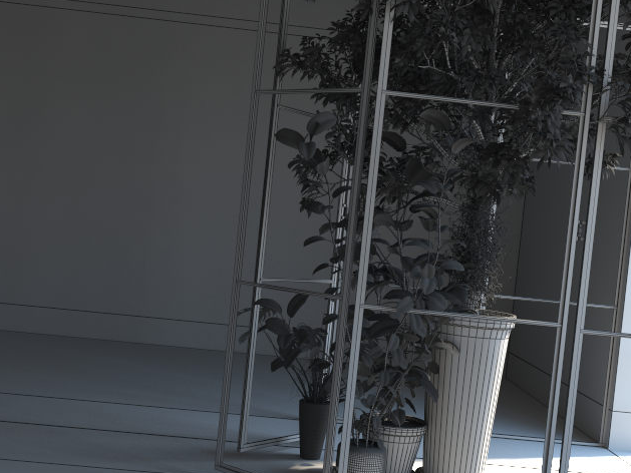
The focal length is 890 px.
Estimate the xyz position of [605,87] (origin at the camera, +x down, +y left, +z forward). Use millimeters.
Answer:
(-781, -1521, 4640)

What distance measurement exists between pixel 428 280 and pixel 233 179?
620cm

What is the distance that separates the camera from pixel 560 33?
502cm

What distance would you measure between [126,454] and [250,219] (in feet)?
17.0

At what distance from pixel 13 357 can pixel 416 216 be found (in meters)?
4.72

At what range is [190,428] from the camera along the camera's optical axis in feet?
21.0

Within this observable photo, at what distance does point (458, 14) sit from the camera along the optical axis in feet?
16.5

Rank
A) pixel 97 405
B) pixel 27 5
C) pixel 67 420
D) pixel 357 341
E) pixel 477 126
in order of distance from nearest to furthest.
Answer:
pixel 357 341, pixel 477 126, pixel 67 420, pixel 97 405, pixel 27 5

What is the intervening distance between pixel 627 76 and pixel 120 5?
22.1ft

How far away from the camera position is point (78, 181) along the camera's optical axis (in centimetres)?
1042

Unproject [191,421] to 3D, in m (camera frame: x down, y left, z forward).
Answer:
(1.38, 0.92, 6.62)

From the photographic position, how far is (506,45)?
5671 millimetres

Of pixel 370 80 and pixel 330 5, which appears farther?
pixel 330 5

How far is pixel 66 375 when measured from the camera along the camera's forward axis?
7.99 meters

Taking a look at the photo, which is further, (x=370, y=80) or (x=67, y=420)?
(x=67, y=420)

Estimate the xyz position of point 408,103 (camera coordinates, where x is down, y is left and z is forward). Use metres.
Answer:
(-0.76, -0.54, 5.10)

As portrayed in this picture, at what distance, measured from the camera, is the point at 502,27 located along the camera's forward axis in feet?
17.0

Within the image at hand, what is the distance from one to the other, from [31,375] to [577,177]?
17.1 ft

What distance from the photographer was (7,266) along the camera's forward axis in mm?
10411

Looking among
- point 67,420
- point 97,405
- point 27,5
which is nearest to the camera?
point 67,420

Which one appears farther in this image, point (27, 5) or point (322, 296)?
point (27, 5)

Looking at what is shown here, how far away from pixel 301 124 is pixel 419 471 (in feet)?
18.4

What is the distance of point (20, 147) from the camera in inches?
410
